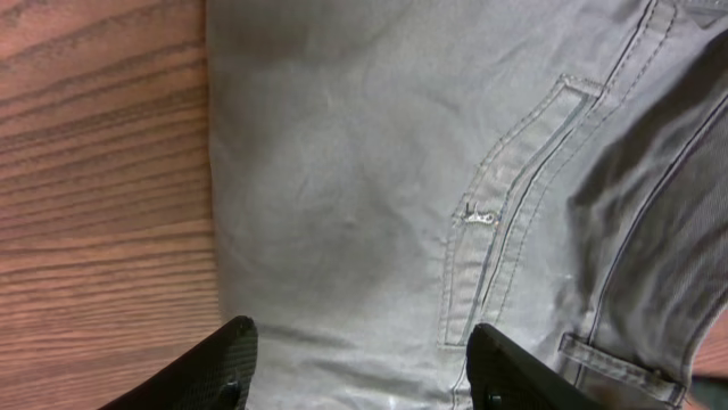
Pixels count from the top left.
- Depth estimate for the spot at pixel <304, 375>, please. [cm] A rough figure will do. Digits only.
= 21
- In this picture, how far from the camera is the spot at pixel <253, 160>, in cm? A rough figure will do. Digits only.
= 17
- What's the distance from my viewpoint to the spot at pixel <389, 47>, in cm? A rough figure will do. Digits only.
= 16
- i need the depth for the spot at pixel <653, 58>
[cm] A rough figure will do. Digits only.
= 17
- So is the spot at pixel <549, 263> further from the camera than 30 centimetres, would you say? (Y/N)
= N
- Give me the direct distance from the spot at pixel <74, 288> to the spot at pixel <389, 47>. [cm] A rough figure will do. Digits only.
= 19
